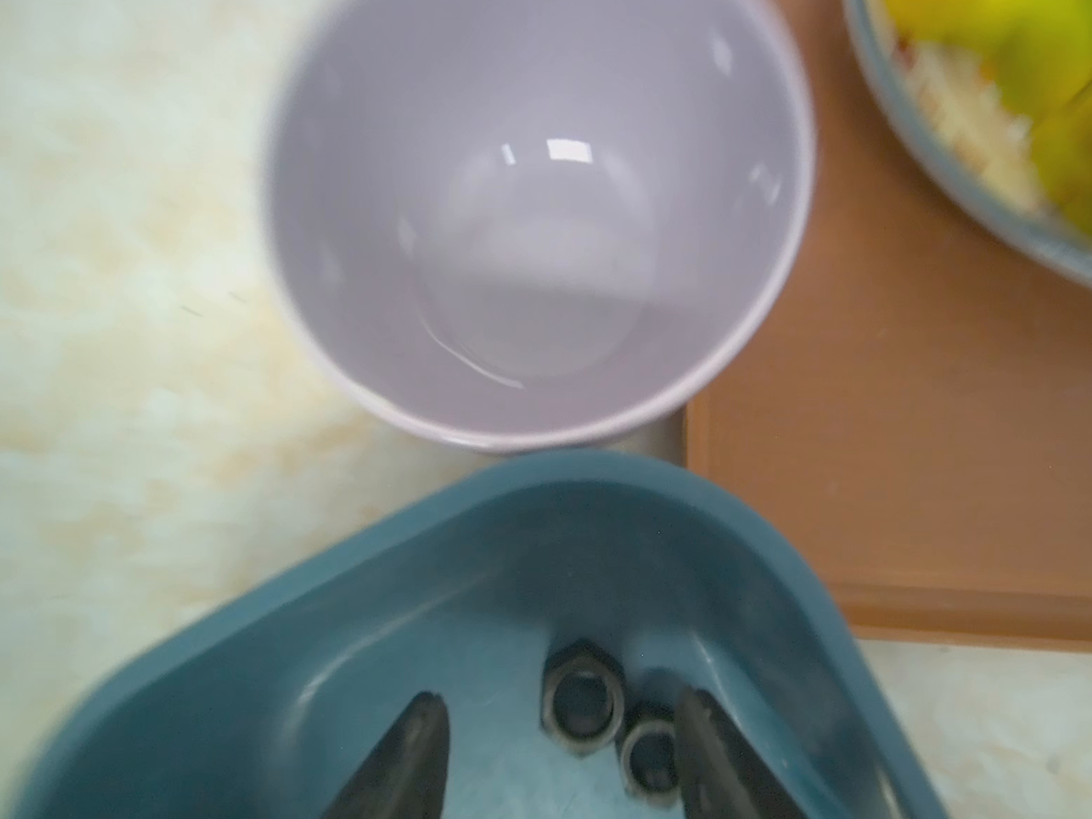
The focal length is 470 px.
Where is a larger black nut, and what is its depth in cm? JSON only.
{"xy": [584, 677], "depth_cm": 13.8}
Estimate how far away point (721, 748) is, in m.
0.07
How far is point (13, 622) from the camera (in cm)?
15.8
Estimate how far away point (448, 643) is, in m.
0.14
